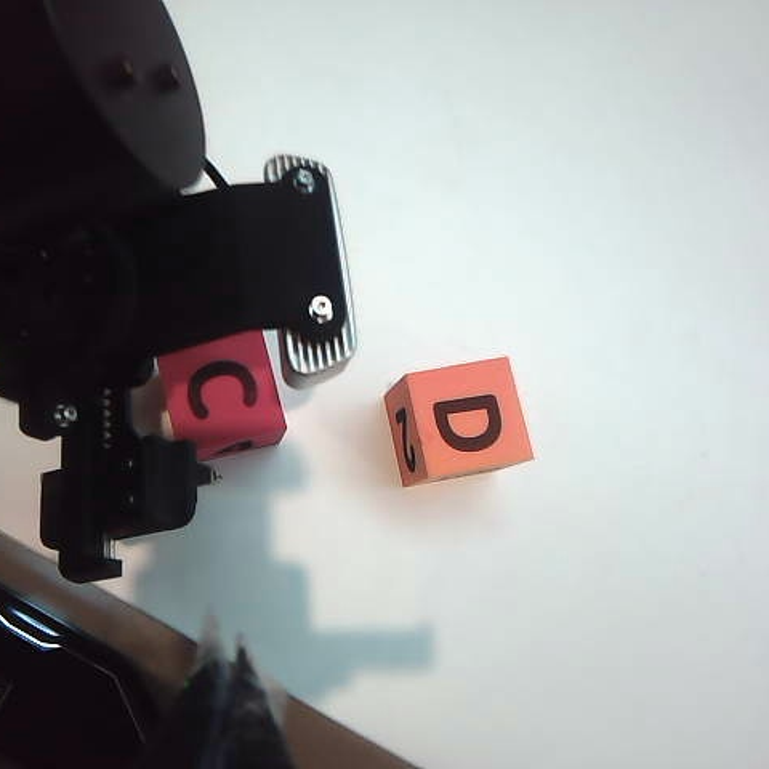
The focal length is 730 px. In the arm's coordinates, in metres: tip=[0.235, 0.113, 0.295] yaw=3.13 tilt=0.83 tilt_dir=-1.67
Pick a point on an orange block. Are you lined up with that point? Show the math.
Orange block: pixel (455, 415)
Where the gripper would land if lowered vertically: (226, 606)
Gap right in the picture ≈ 0.102 m
Gap up in the picture ≈ 0.088 m
Picture right, in the arm's axes = (cos(yaw), sin(yaw)) = (cos(3.13), sin(3.13)) = (-1.000, 0.012)
Picture up, in the arm's axes = (-sin(yaw), cos(yaw)) = (-0.012, -1.000)
Move = gap right · picture right + gap up · picture up = 0.102 · (-1.000, 0.012) + 0.088 · (-0.012, -1.000) = (-0.103, -0.087) m
Target = tip + move = (0.235, 0.113) + (-0.103, -0.087) = (0.132, 0.026) m
Length of the move = √((-0.103)² + (-0.087)²) = 0.135 m
Lined up (within 0.02 m)? 0.135 ≥ 0.02, so no
